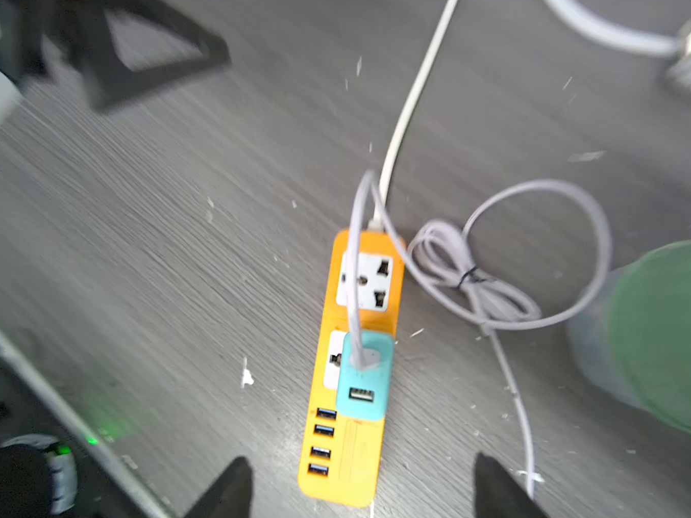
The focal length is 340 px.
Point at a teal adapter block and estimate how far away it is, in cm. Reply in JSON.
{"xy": [364, 386], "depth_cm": 18.4}
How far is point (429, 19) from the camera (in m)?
0.283
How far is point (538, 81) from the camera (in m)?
0.267
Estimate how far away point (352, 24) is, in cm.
28.9
